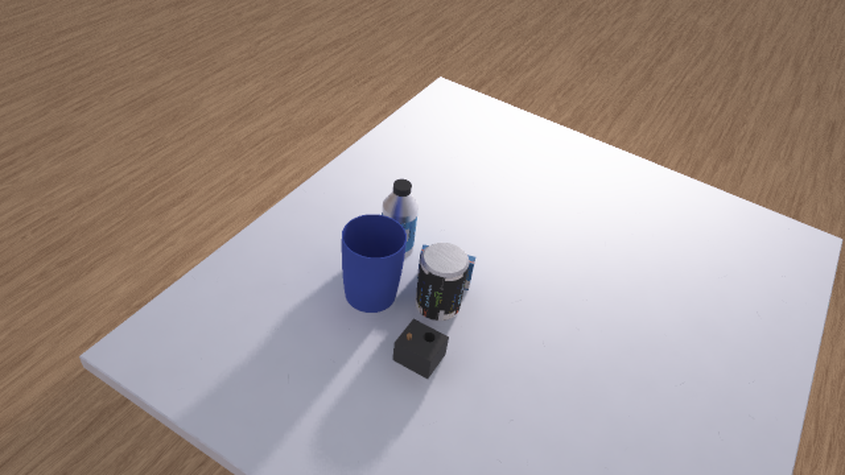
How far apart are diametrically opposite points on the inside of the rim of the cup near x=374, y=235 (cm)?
9.4

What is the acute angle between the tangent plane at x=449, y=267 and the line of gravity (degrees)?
88

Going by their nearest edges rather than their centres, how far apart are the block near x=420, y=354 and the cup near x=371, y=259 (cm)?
6.1

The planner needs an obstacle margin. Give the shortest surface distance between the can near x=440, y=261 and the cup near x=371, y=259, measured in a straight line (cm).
2.5

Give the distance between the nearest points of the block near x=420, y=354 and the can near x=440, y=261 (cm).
4.3

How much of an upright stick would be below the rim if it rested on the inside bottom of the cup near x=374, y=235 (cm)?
12.5

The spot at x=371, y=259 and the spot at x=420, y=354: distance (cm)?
15.4

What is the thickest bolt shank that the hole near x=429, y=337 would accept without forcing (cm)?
1.8

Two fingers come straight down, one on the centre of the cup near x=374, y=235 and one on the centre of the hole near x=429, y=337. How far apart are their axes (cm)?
14.8

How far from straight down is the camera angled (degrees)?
47

